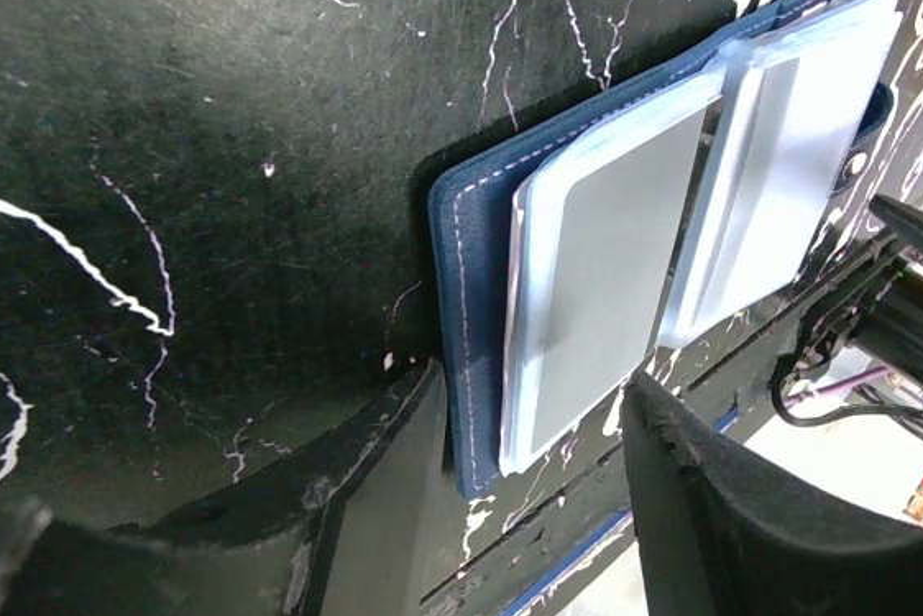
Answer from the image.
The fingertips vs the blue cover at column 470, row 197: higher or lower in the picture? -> lower
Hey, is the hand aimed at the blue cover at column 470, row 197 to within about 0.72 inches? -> no
